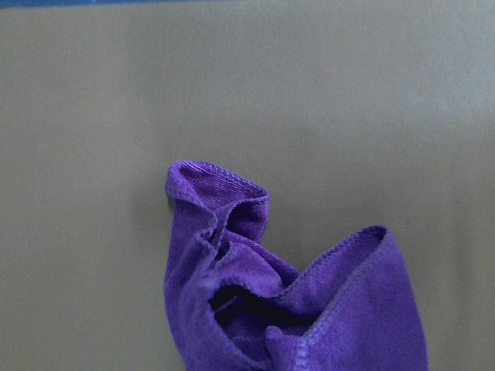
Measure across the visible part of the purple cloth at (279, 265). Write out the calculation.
Real size ≈ 13.5 cm
Edges: (167, 265), (404, 265)
Size in pixels = 404 − 167 = 237 px
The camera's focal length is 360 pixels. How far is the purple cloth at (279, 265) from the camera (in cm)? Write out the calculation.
Distance = focal length × real size ÷ size in pixels = 360 × 13.5 ÷ 237 = 20.5 cm
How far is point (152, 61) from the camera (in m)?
0.230
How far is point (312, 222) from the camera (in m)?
0.229
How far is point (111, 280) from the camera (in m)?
0.229
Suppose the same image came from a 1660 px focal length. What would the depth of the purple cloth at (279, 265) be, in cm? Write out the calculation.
Distance = focal length × real size ÷ size in pixels = 1660 × 13.5 ÷ 237 = 94.6 cm
